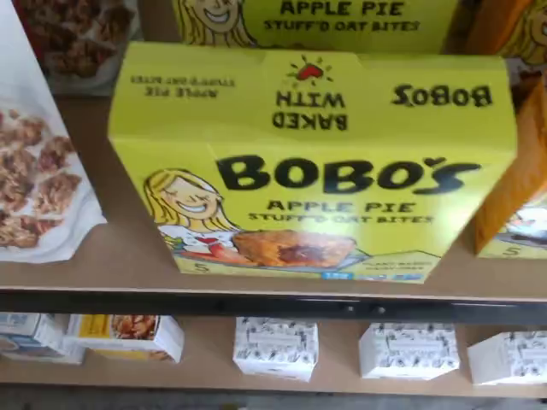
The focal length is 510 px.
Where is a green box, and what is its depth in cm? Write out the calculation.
Position in the image: (317, 161)
Endpoints: (118, 156), (503, 172)
Size in pixels = √((503 − 118)² + (172 − 156)²) = 385 px
True size ≈ 15.3 cm
Distance from the camera = focal length × true size / size in pixels = 510 × 15.3 / 385 = 20.3 cm
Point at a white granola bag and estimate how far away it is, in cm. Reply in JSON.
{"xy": [39, 180], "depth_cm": 28.0}
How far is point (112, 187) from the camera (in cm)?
35.9
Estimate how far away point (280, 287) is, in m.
0.326
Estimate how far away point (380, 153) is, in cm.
19.6
